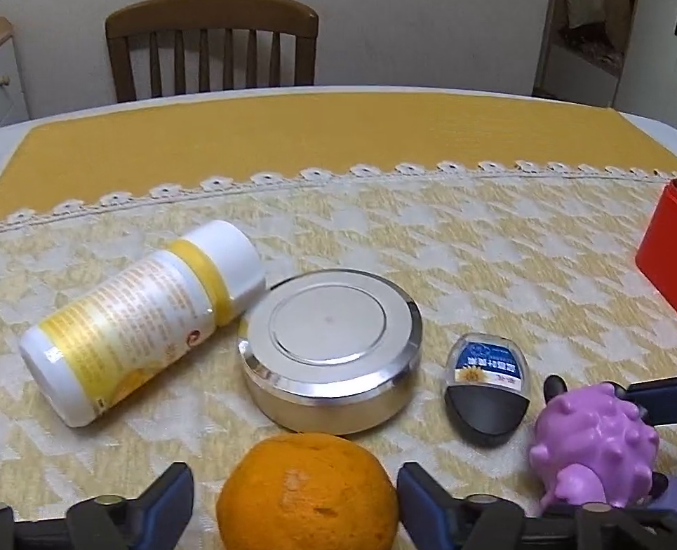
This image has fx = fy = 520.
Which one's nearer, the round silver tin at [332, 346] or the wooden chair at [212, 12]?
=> The round silver tin.
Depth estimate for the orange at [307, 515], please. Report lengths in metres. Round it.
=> 0.12 m.
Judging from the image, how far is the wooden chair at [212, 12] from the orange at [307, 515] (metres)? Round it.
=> 1.04 m.
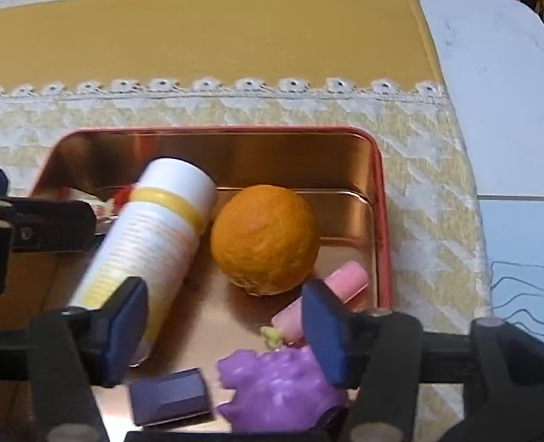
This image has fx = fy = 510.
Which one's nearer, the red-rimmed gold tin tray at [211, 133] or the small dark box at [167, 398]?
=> The small dark box.
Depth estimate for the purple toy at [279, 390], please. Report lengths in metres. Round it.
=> 0.19 m.
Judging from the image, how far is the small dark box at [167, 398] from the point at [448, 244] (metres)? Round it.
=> 0.18 m.
